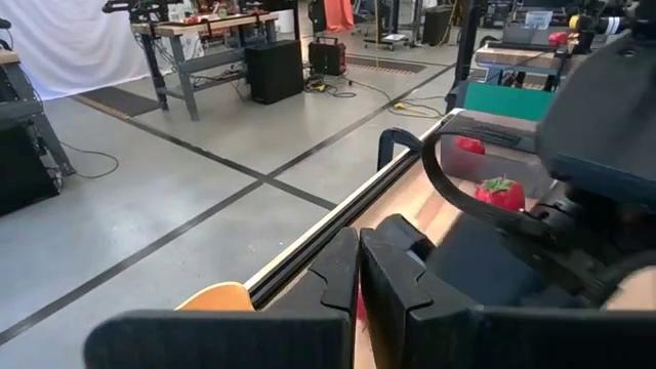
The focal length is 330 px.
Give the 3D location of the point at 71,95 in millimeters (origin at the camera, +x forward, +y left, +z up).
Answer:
(4216, 3324, 1175)

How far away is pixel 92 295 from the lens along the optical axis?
151.9 centimetres

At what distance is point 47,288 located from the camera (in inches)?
61.59

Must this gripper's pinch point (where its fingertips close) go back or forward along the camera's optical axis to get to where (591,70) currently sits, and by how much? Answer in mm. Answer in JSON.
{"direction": "forward", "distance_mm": 23}

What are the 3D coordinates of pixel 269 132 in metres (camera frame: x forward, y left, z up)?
(3.062, 0.563, 0.503)

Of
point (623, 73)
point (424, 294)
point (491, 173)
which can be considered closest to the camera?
point (424, 294)

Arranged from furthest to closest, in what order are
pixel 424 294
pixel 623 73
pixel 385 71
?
1. pixel 385 71
2. pixel 623 73
3. pixel 424 294

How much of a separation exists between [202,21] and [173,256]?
2558 millimetres

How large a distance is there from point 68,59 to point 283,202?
3915mm

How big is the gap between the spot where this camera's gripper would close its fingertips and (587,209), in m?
0.136

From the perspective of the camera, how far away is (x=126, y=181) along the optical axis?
7.822ft

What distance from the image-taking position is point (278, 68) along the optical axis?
3.712m

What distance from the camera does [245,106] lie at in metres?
3.721

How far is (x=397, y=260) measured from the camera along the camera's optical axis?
0.259 feet

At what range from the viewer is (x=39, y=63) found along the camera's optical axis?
3.882 metres

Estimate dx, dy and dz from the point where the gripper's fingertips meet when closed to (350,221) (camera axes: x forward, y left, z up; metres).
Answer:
(0.392, -0.020, -0.033)

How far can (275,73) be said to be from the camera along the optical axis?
370.1cm

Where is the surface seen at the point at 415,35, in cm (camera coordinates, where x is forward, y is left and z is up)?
(569.9, -147.4, 262.2)

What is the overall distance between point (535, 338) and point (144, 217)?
2302mm

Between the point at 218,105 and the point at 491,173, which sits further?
the point at 218,105

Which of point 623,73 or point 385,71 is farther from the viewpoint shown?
point 385,71

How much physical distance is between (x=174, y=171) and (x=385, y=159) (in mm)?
2202

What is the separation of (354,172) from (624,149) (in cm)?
227.8

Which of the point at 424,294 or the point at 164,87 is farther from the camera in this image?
the point at 164,87

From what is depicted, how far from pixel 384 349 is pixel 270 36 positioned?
4.243m

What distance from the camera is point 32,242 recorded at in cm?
185.1

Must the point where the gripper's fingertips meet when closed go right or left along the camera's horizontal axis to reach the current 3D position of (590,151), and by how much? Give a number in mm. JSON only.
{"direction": "right", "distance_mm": 88}
